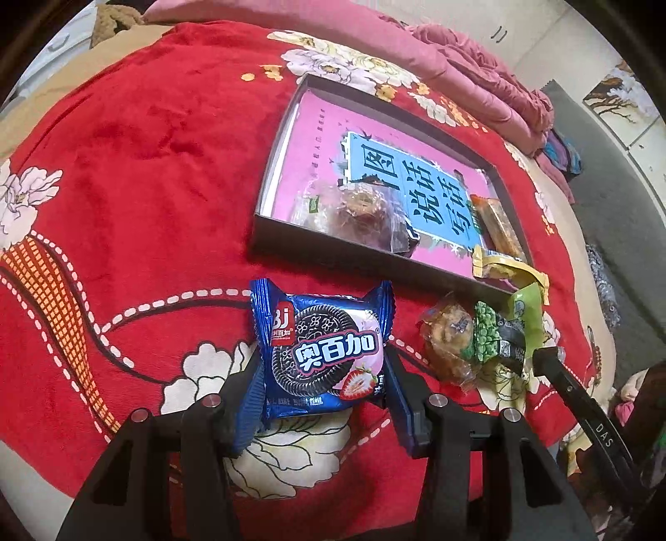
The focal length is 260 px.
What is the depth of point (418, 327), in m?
0.176
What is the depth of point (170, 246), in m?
0.130
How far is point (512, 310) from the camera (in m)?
0.190
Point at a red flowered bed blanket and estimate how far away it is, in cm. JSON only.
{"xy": [128, 198], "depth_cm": 12.8}
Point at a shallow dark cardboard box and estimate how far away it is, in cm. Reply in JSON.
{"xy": [274, 235], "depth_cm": 14.3}
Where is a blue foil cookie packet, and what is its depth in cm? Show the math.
Location: (320, 344)
Endpoints: (260, 351), (387, 338)
Span in the image = √((387 - 260)² + (351 - 338)²) = 128 px
True span ≈ 5.5 cm
Distance from the camera = focal length · true span / span in the image = 260 · 5.5 / 128 = 11.2 cm
